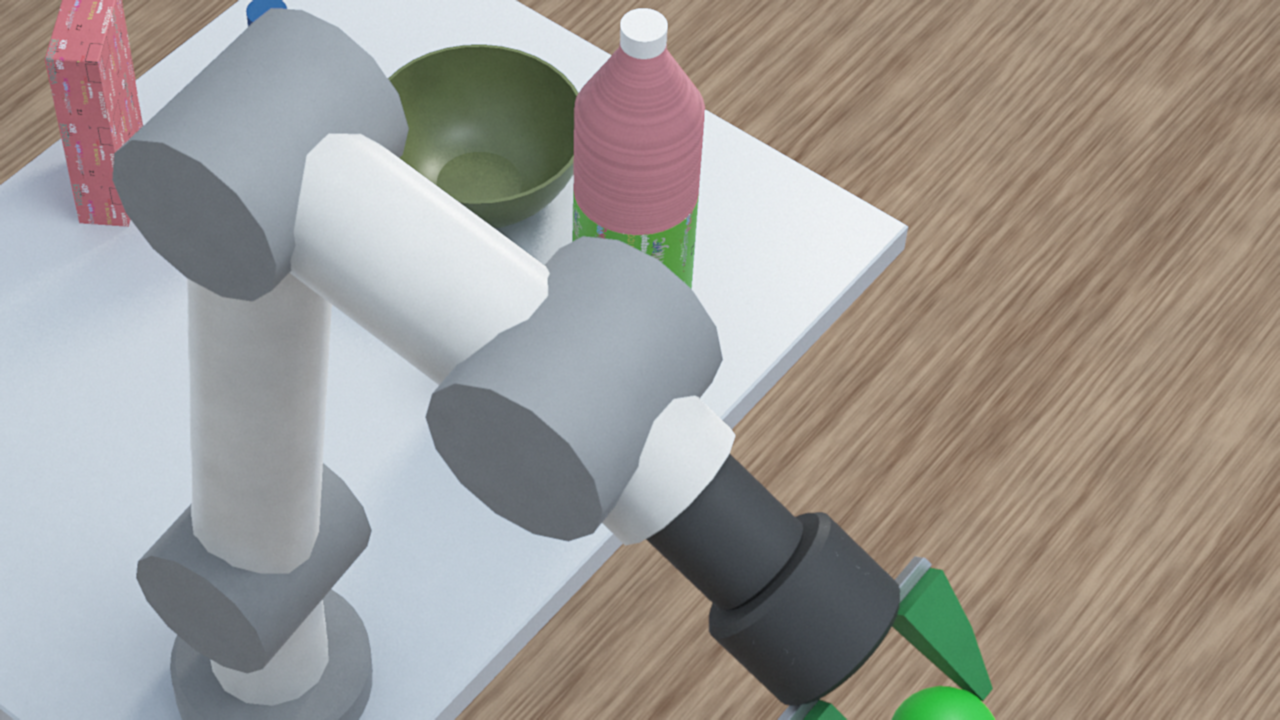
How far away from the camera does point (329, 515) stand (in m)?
1.551

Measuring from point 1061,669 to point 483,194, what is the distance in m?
0.844

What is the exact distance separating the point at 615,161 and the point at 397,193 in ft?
1.610

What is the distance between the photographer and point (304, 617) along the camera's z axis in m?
1.561

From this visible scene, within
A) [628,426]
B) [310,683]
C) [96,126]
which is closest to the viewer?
[628,426]

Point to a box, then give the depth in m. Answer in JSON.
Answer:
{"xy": [93, 101], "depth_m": 1.828}

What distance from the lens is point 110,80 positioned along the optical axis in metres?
1.839

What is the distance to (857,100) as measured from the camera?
9.610 ft

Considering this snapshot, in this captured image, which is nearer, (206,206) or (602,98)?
(206,206)

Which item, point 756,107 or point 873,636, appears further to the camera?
point 756,107

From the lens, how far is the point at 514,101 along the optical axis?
6.521 ft

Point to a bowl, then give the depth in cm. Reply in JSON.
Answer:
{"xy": [489, 128], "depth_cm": 199.4}

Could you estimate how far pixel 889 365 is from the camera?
2.688 metres

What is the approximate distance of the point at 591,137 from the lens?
1.687 m

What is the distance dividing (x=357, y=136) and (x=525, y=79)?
75.5 centimetres

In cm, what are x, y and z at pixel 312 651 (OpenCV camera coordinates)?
(-20.9, 18.6, 162.0)

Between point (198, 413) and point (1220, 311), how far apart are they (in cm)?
160.6

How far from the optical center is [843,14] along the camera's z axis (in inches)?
118.77

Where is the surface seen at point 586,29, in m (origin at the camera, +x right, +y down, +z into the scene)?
(-0.063, -0.388, 2.987)
